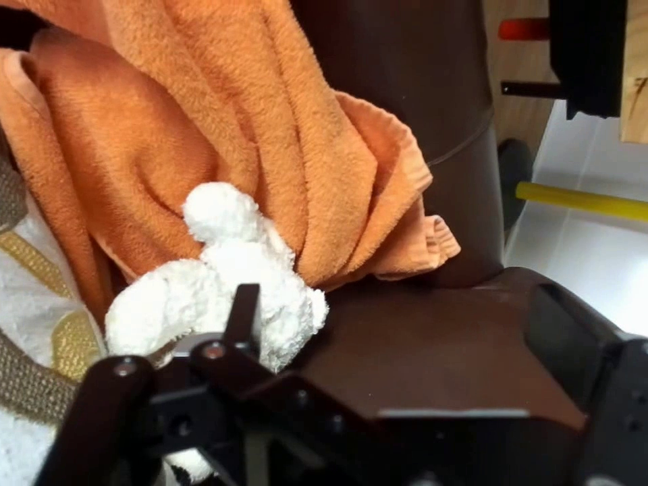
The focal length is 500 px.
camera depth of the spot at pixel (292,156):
29.4 centimetres
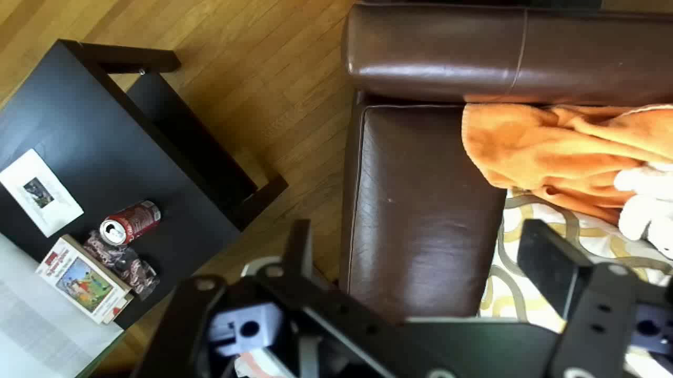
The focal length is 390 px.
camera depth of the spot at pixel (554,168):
62.6 centimetres
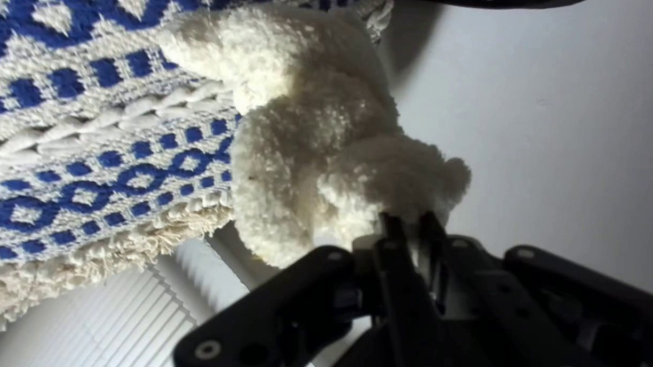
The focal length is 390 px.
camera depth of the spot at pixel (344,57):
19.4 centimetres
